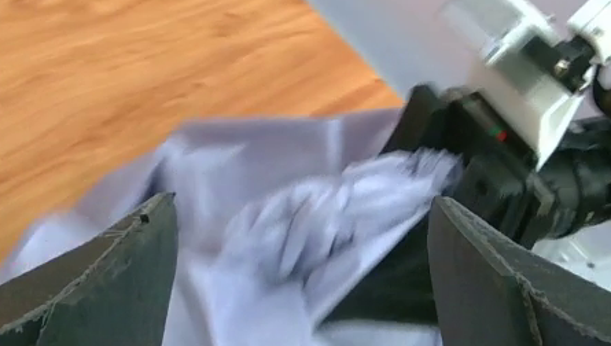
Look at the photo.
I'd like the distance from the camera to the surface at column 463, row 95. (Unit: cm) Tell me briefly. 27.1 centimeters, roughly.
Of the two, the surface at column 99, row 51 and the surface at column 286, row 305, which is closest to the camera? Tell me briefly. Closer: the surface at column 286, row 305
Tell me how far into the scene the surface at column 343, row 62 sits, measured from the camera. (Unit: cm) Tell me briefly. Somewhere near 83.4 centimeters.
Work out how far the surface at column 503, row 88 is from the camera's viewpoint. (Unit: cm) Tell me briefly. Looks like 23.8 centimeters.
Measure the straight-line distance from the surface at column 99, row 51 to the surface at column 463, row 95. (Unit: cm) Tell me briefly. Somewhere around 49.8 centimeters.
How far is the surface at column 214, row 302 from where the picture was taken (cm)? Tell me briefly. Looks like 25.3 centimeters.
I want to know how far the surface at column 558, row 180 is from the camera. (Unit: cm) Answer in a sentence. That's 27.6 centimeters.
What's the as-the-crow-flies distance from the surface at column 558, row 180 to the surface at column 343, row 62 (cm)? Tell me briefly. 58.5 centimeters or so.
